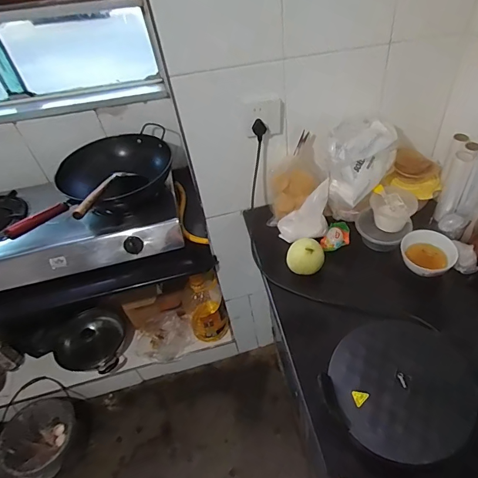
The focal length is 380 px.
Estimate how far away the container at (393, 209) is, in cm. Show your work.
Opposite edges: (369, 205), (418, 205)
Real span ≈ 12.4 cm
Span in pixels = 418 − 369 = 49 px
Distance from the camera = focal length × real span ÷ span in pixels = 380 × 12.4 ÷ 49 = 96.2 cm
